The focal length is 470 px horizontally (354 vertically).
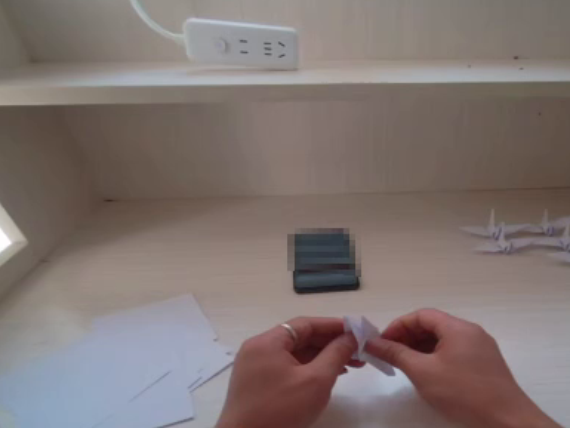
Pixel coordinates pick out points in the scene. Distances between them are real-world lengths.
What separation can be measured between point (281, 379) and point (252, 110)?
0.55 metres

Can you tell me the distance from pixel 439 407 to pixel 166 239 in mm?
467

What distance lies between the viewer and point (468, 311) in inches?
16.65

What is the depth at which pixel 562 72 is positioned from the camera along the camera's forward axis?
53.2 centimetres

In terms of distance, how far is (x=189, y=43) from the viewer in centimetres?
55.2

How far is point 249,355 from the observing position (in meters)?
0.29

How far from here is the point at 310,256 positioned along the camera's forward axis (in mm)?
554

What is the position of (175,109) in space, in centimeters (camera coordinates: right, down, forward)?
(-13.9, -17.8, 72.5)

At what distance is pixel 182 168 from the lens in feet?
2.47

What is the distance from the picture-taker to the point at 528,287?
0.45 meters

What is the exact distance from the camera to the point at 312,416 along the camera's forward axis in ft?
0.88

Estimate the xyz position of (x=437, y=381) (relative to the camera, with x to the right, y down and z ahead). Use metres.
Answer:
(0.097, 0.143, 0.267)

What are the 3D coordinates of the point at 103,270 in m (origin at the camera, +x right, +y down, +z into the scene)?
(-0.204, 0.094, 0.582)

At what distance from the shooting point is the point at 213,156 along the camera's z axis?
2.448 feet
